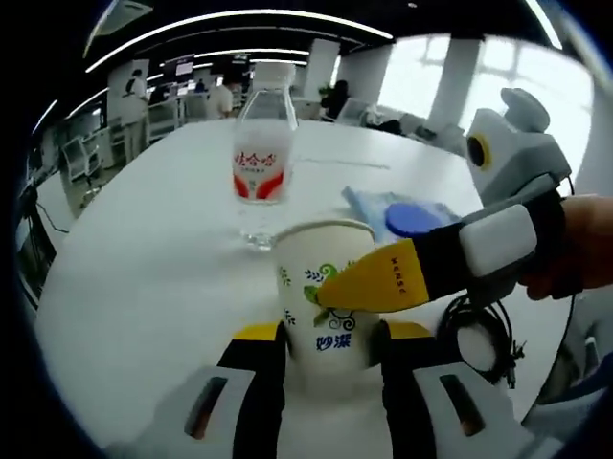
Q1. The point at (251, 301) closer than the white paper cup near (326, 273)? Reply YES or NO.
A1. NO

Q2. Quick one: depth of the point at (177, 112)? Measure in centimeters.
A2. roughly 169.2 centimeters

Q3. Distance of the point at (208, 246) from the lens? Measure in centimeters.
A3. roughly 19.7 centimeters

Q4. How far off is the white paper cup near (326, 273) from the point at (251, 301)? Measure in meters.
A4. roughly 0.099 meters

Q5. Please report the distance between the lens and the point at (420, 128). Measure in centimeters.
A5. roughly 222.3 centimeters

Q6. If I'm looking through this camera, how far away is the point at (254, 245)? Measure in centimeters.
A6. roughly 21.0 centimeters

